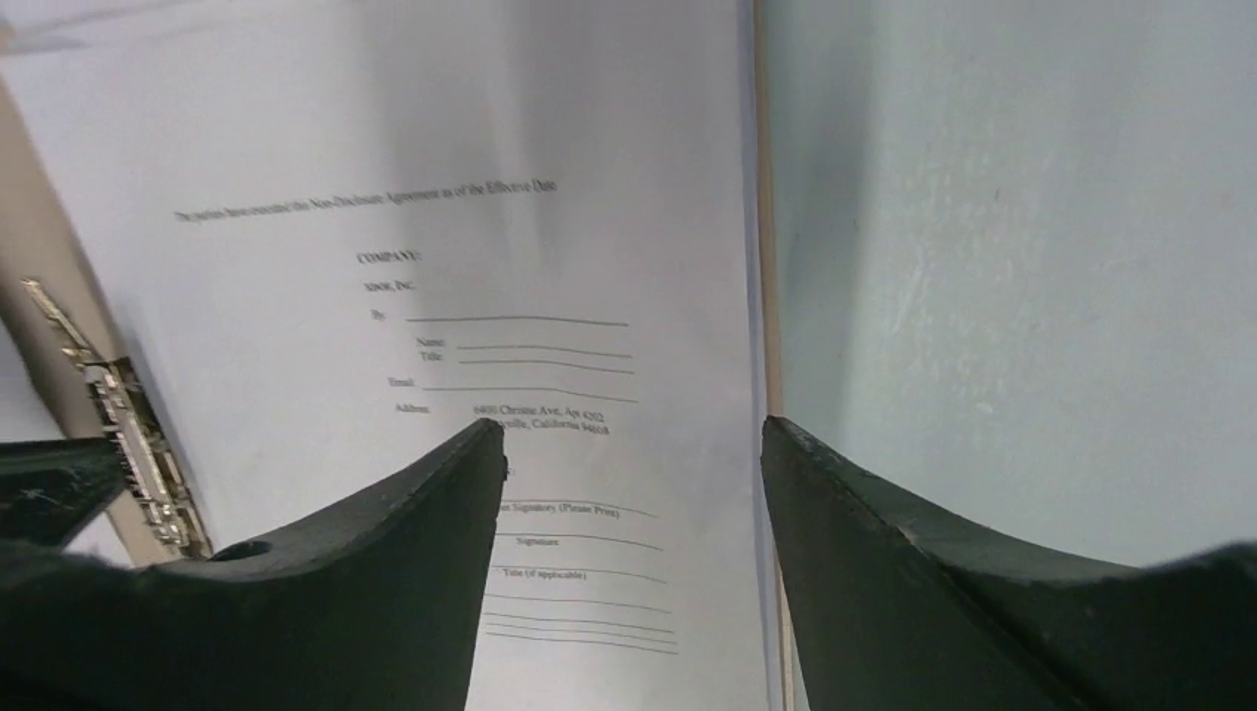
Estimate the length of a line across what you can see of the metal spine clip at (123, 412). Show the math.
True size ≈ 1.7 cm
Endpoints: (102, 424), (147, 401)
Size in pixels = sqrt((147 - 102)^2 + (424 - 401)^2) = 51 px
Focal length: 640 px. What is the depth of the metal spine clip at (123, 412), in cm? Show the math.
Distance = focal length * true size / size in pixels = 640 * 1.7 / 51 = 21.3 cm
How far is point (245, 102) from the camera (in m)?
0.181
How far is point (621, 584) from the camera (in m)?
0.210
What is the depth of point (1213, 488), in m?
0.154
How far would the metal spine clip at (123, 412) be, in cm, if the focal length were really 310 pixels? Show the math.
Distance = focal length * true size / size in pixels = 310 * 1.7 / 51 = 10.3 cm
